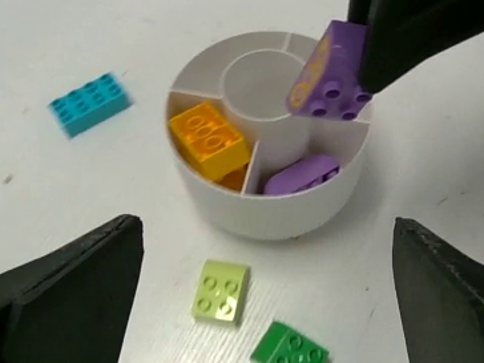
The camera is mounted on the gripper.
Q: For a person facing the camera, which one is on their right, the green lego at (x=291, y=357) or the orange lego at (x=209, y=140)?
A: the orange lego
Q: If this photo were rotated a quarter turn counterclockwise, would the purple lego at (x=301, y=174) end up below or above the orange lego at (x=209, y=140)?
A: above
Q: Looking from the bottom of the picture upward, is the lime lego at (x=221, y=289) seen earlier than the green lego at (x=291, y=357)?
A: no
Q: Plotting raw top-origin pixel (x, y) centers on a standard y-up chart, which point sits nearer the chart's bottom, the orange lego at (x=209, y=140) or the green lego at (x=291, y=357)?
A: the orange lego
